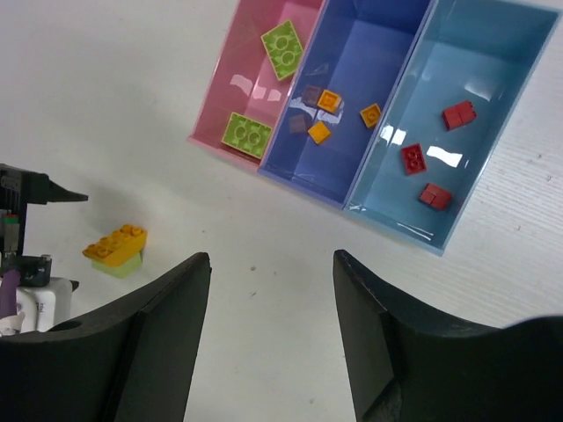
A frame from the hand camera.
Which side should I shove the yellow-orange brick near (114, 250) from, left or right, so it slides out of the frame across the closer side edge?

right

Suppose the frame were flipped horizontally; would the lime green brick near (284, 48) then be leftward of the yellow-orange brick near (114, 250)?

yes

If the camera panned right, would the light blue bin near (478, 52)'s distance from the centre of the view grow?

no

